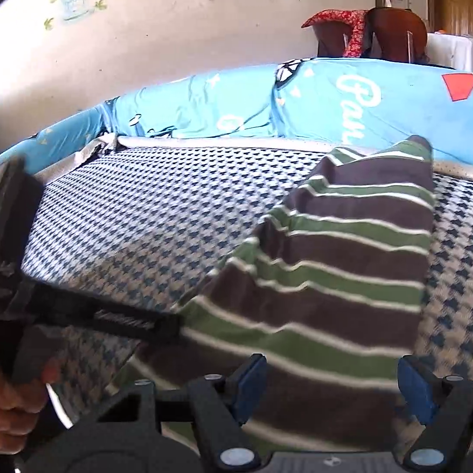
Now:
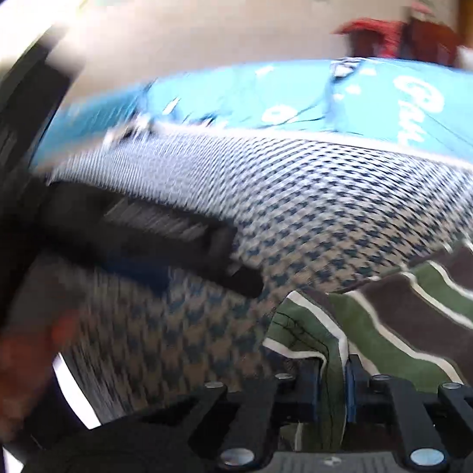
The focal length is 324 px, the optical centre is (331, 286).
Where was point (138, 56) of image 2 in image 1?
[106, 70]
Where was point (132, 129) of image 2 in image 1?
[99, 147]
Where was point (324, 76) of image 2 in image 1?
[270, 81]
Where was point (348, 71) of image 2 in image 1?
[289, 74]
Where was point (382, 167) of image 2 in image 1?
hidden
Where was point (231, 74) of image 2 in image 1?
[186, 86]
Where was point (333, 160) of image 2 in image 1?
[272, 167]
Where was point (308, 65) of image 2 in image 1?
[254, 72]
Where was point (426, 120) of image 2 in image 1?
[364, 116]
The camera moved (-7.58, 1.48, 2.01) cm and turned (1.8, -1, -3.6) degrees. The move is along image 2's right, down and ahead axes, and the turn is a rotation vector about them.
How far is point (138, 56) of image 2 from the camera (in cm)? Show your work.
In image 1: (106, 70)
Lens distortion: too large to triangulate
Depth by eye ≈ 97.0 cm
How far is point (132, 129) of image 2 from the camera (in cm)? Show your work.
In image 1: (99, 147)
Lens distortion: too large to triangulate
Depth by eye ≈ 72.5 cm
